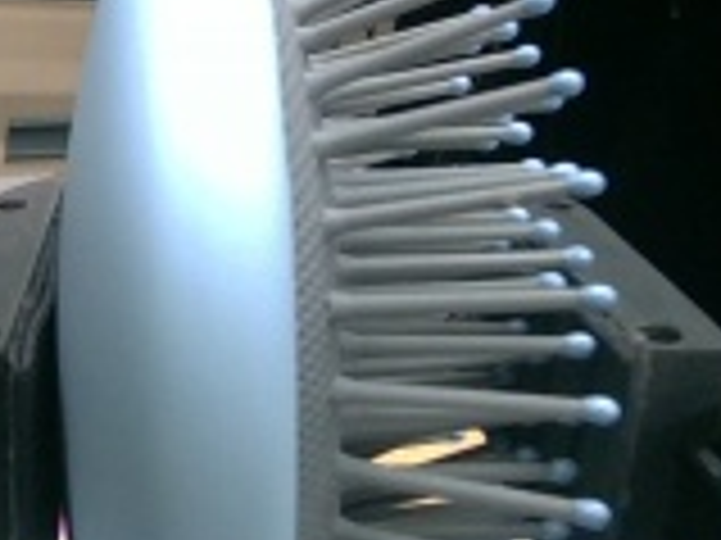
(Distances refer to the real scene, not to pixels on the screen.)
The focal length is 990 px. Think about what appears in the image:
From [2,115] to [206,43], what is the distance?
1.361 metres

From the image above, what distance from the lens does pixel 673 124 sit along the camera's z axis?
1.432 m

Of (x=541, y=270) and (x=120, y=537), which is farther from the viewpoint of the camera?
(x=541, y=270)

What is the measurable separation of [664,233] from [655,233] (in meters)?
0.016

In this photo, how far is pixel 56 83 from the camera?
135.2cm

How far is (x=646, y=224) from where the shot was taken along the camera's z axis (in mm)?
1484

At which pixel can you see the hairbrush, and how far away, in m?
(210, 338), 0.070 m

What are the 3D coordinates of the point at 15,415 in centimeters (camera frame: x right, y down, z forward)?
(-2.8, 1.2, 7.7)

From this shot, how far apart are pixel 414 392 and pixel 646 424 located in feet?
0.060

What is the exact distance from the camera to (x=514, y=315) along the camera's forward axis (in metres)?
0.094

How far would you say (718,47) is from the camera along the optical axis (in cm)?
136.5

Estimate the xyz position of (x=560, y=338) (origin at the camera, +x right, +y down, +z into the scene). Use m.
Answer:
(0.017, 0.006, 0.090)

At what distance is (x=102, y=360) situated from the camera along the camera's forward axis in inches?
2.89

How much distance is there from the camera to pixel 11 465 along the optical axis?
0.077m

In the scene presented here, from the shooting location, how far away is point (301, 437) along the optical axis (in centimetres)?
7.2

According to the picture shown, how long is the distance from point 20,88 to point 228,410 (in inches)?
53.67

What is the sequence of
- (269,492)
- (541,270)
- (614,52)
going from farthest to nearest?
(614,52)
(541,270)
(269,492)
